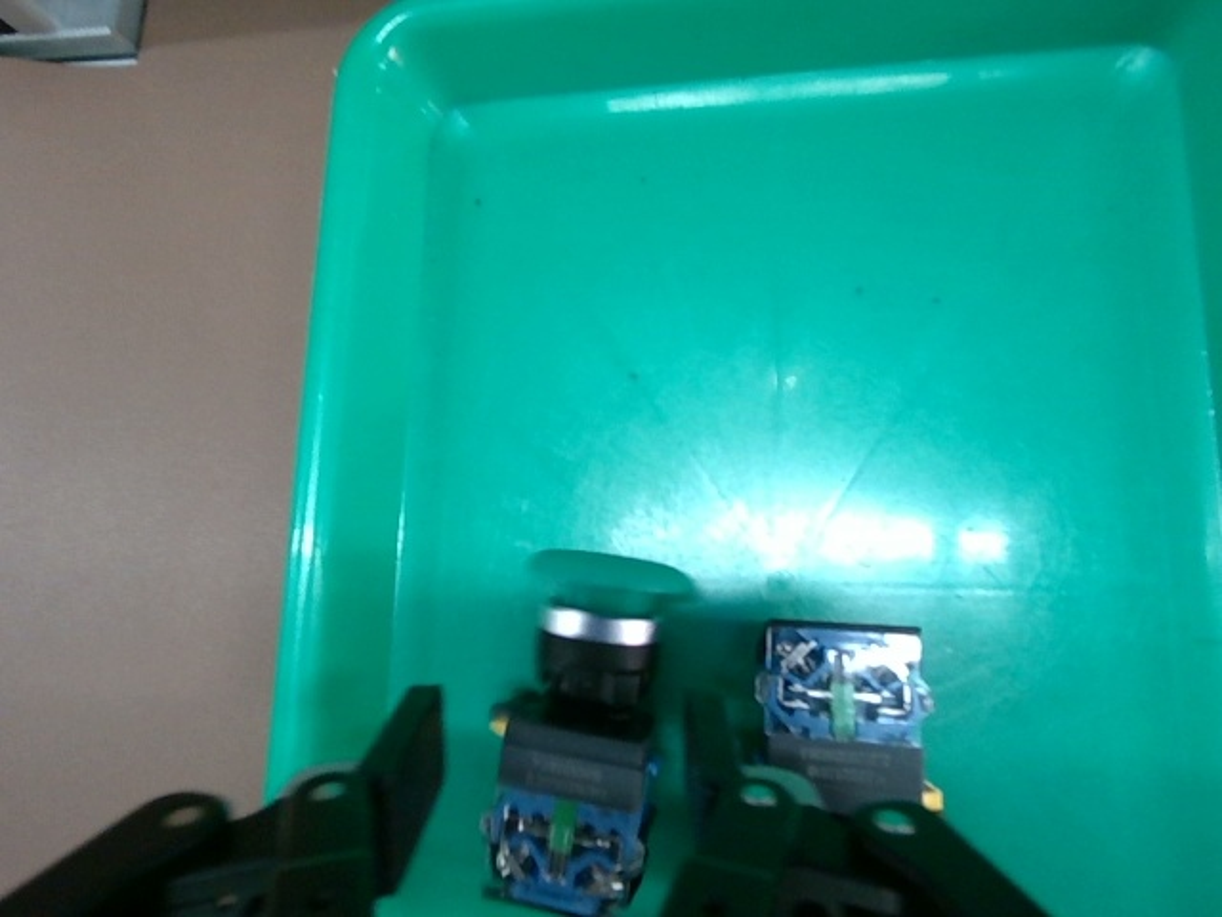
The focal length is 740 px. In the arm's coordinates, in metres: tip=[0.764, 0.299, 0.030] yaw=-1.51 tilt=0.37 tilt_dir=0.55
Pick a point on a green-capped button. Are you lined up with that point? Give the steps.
Green-capped button: at (583, 686)
Going straight down, the gripper lands at: (568, 730)
Offset right in the image ≈ 0.004 m
Offset up in the image ≈ 0.010 m
Image right, in the arm's axes = (cos(yaw), sin(yaw)) = (cos(-1.51), sin(-1.51)) = (0.061, -0.998)
Image up, in the arm's axes = (-sin(yaw), cos(yaw)) = (0.998, 0.061)
Move = offset right × image right + offset up × image up = 0.004 × (0.061, -0.998) + 0.010 × (0.998, 0.061) = (0.010, -0.003) m
Goal = tip + move = (0.764, 0.299) + (0.010, -0.003) = (0.774, 0.296) m
Length of the move = √(0.010² + (-0.003)²) = 0.010 m
Lined up (within 0.02 m)? 0.010 < 0.02, so yes
